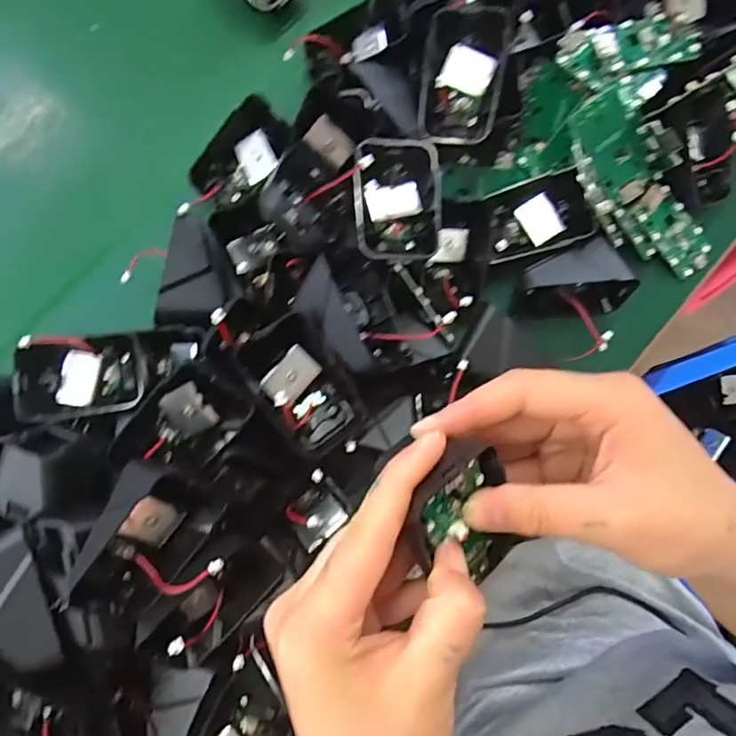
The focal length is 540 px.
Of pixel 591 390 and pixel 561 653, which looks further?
pixel 561 653

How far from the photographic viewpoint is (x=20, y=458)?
0.858 feet

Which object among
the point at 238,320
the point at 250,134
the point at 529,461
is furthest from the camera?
the point at 250,134

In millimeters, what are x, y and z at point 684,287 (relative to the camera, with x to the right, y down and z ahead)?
(209, -53, 353)

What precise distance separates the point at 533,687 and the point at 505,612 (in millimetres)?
79

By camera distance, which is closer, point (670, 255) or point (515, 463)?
point (515, 463)

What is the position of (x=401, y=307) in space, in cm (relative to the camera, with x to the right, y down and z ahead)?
(2.0, -3.6, 31.6)

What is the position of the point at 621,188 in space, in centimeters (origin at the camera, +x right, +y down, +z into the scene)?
(15.5, -11.0, 32.7)

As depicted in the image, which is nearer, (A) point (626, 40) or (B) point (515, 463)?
(B) point (515, 463)

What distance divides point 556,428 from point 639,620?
258 millimetres

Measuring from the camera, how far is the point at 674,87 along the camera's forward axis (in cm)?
34.6

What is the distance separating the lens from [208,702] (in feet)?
0.91

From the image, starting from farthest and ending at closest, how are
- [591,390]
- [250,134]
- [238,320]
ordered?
[250,134] > [238,320] > [591,390]

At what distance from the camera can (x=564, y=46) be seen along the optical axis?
0.33m

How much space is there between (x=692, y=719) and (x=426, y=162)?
0.973ft

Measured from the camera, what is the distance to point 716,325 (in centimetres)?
107.4

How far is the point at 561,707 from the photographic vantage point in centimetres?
27.8

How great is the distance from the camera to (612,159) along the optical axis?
319mm

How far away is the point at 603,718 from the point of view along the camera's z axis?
26.4cm

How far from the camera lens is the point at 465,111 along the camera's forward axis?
0.33 m

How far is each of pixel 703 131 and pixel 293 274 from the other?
28.7 centimetres

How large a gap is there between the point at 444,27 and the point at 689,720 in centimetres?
38.3

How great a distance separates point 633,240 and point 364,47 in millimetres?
215
